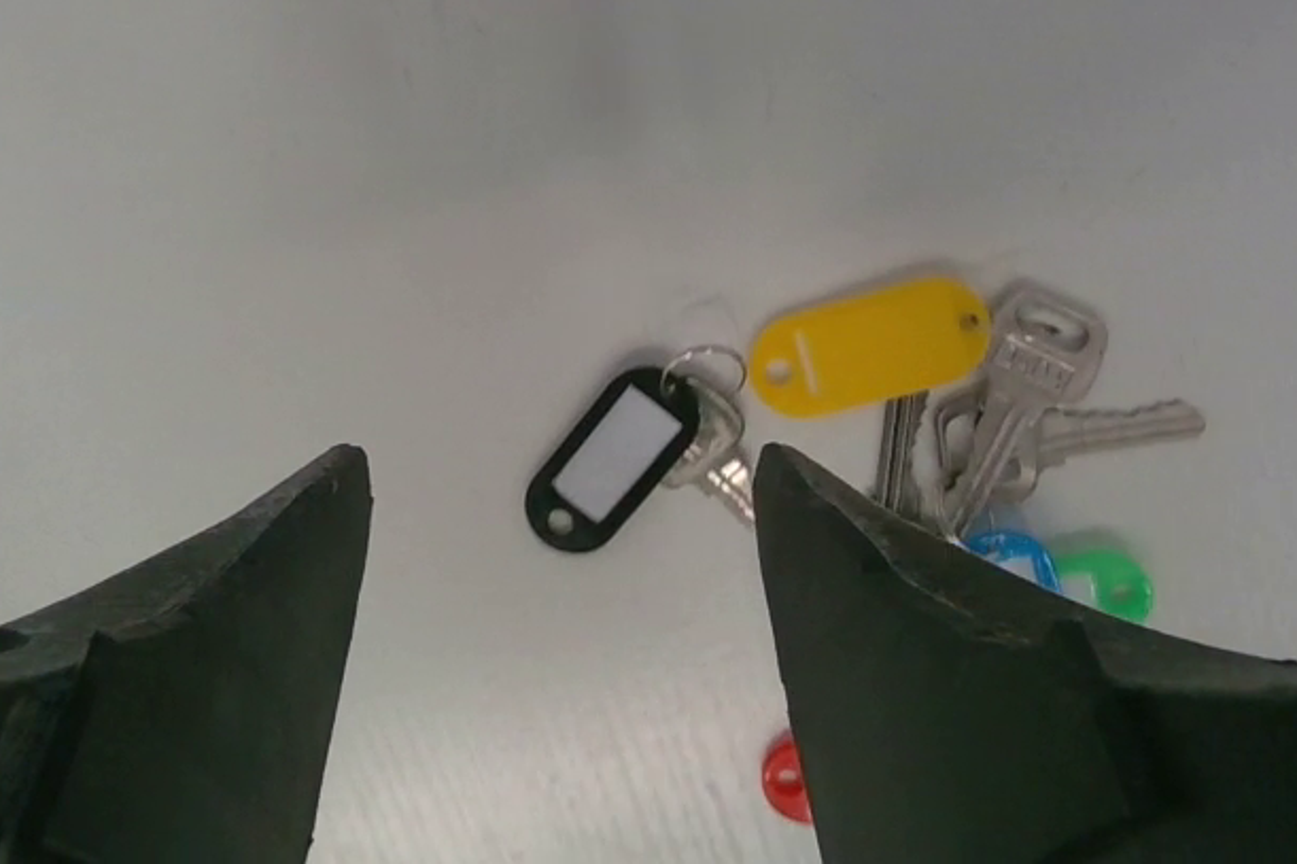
- the yellow key aperture needed (cm): 2.3
- physical length of the yellow key (cm): 5.0
